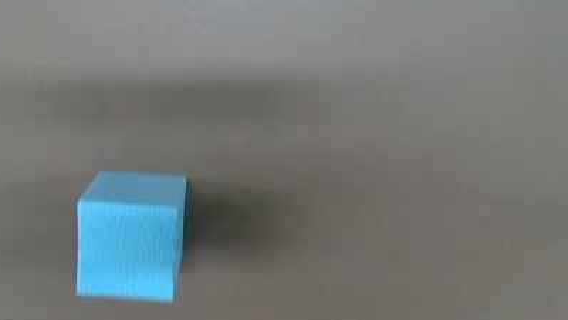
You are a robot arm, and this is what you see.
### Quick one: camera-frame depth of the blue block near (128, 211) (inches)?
12.7 in

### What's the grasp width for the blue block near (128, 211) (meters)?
0.062 m

